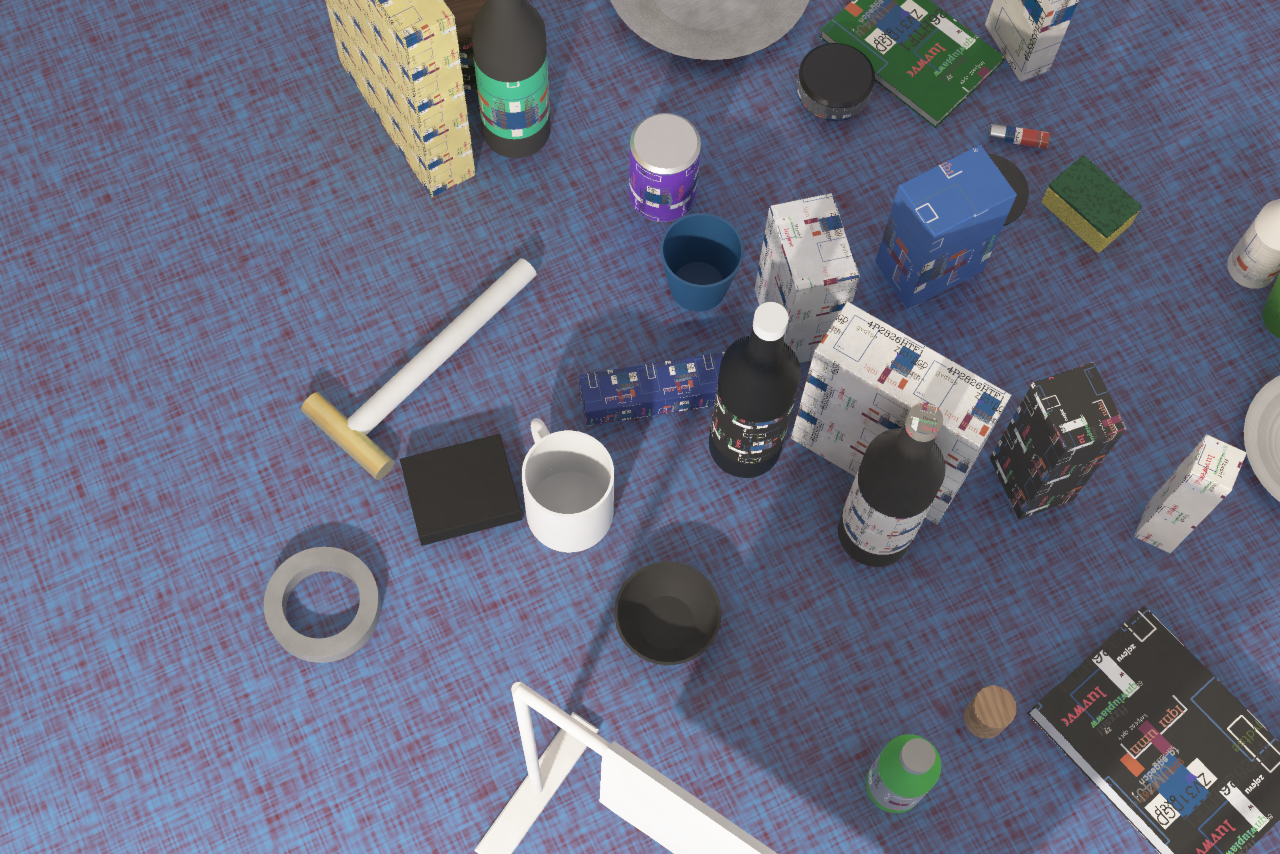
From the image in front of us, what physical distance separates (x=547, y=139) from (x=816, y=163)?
0.300m

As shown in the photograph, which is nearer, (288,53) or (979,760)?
(979,760)

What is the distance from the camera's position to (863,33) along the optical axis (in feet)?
6.516

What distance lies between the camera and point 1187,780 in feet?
5.428

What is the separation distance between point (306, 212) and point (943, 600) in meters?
0.797

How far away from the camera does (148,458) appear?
1.789 meters

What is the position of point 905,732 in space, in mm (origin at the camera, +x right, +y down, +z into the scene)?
(258, 297, 1698)

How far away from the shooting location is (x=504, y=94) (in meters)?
1.814

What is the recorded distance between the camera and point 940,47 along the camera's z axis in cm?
198.1

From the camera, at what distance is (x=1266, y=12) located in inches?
79.73

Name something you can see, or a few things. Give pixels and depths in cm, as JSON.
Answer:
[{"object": "bottle", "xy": [903, 773], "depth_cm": 156.6}, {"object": "can", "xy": [664, 167], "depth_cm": 180.4}]

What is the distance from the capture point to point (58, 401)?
1.811m

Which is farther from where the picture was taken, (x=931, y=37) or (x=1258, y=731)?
(x=931, y=37)

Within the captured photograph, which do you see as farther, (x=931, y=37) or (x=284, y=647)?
(x=931, y=37)

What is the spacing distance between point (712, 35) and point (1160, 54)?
0.515 meters

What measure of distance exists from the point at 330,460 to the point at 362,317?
6.48 inches

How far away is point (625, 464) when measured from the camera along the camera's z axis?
70.76 inches

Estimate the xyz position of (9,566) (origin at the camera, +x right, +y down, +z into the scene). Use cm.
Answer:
(-63.0, 13.9, 174.3)
